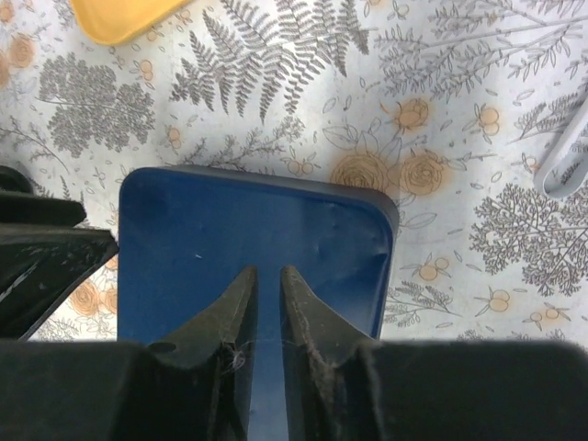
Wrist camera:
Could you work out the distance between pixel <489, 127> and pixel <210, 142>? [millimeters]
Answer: 195 mm.
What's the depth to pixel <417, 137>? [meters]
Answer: 0.265 m.
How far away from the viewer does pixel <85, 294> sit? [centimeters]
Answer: 37.9 cm.
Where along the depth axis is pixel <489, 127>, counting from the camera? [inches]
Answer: 9.9 in.
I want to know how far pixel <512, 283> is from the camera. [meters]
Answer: 0.263 m.
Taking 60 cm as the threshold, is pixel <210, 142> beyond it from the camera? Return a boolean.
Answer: False
